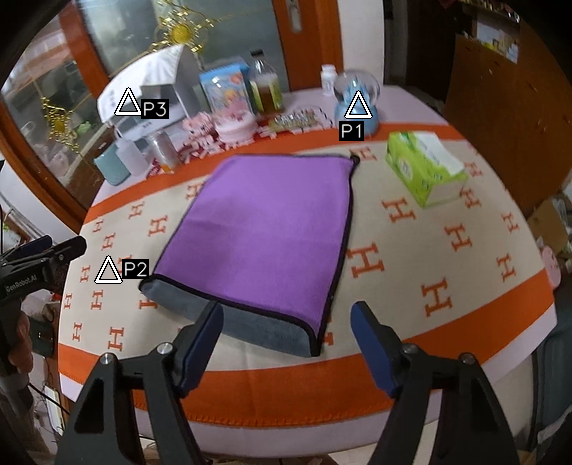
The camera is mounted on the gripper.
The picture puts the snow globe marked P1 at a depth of 0.371 metres.
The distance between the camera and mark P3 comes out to 0.376 metres.
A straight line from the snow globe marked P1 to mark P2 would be 0.639 metres long.
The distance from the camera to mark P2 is 0.358 metres.
